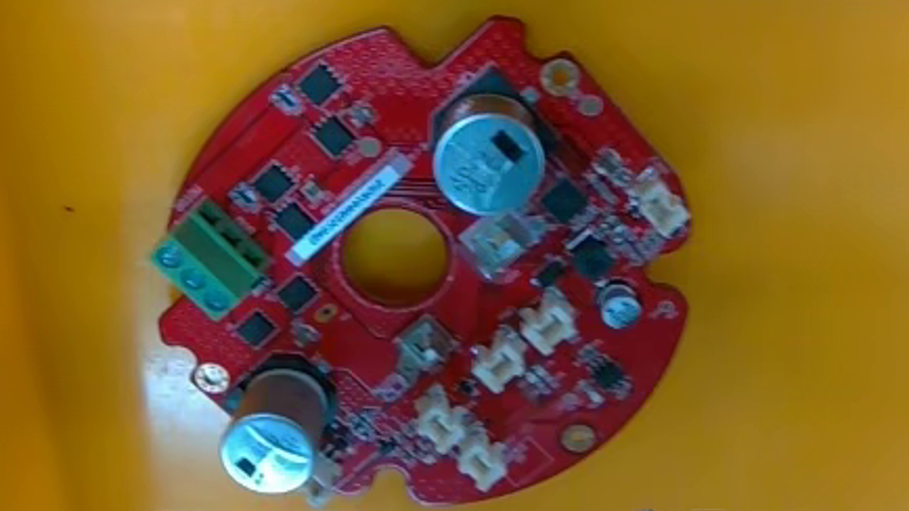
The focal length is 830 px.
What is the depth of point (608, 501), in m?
0.185
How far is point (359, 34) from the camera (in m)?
0.132
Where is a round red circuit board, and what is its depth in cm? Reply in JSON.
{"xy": [298, 162], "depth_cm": 14.0}
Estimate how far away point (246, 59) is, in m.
0.134
